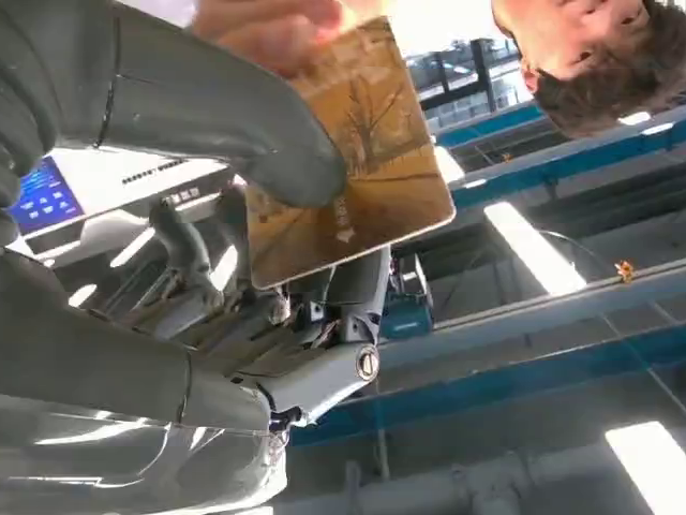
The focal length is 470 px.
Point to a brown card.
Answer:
[356, 161]

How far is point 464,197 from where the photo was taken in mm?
4383

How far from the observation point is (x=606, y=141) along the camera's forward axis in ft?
13.15

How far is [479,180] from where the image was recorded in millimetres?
4274

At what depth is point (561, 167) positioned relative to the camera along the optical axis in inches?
162.94
